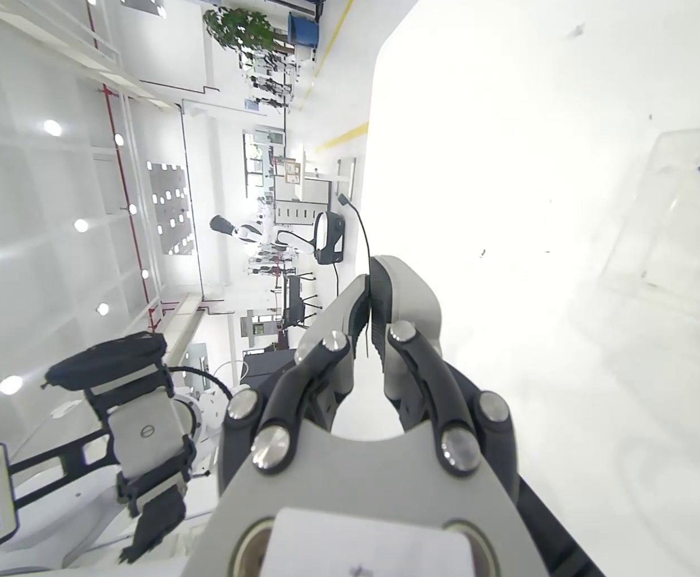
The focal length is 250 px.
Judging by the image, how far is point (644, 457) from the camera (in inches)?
6.53

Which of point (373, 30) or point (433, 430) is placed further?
point (373, 30)

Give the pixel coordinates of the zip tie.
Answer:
(365,232)

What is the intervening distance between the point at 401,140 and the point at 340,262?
287.5cm

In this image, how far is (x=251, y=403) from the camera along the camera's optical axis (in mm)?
75

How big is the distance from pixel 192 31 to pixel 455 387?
7.598m

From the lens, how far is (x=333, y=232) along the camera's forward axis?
9.921 feet

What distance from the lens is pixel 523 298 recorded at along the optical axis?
9.60 inches

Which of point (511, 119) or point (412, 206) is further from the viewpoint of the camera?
point (412, 206)

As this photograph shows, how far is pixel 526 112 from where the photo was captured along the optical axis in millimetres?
223

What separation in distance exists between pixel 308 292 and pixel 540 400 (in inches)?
197.52

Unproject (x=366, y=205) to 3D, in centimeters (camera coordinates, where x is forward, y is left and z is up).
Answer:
(66.1, -4.7, 22.7)

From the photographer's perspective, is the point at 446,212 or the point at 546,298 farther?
the point at 446,212

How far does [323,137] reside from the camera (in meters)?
3.944

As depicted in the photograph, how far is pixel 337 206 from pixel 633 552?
135.25 inches

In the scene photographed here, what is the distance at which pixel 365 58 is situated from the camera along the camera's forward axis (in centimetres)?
227.6

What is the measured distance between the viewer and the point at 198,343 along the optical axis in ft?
21.387

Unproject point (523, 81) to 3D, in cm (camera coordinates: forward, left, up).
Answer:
(22.4, -17.5, 20.9)
